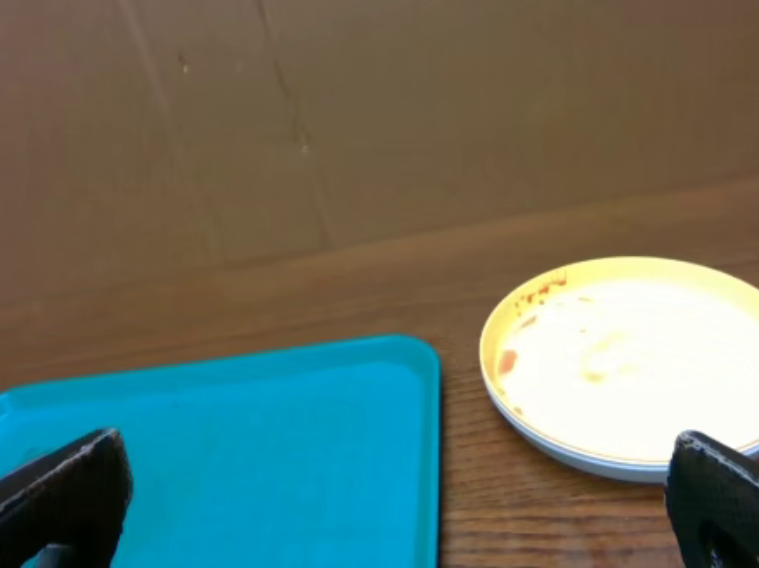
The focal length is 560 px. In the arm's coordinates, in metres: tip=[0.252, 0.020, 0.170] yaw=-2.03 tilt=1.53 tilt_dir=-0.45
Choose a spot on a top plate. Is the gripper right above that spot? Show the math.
Top plate: pixel (640, 350)
Where the gripper would land: below the picture
Gap right in the picture ≈ 0.120 m
Gap up in the picture ≈ 0.223 m
Picture right, in the arm's axes = (cos(yaw), sin(yaw)) = (cos(-2.03), sin(-2.03)) = (-0.443, -0.896)
Picture up, in the arm's axes = (-sin(yaw), cos(yaw)) = (0.896, -0.443)
Move = gap right × picture right + gap up × picture up = 0.120 × (-0.443, -0.896) + 0.223 × (0.896, -0.443) = (0.147, -0.206) m
New position = tip + move = (0.252, 0.020) + (0.147, -0.206) = (0.399, -0.186) m
Distance to move = √(0.147² + (-0.206)²) = 0.253 m
Lined up (within 0.02 m)? 0.253 ≥ 0.02, so no
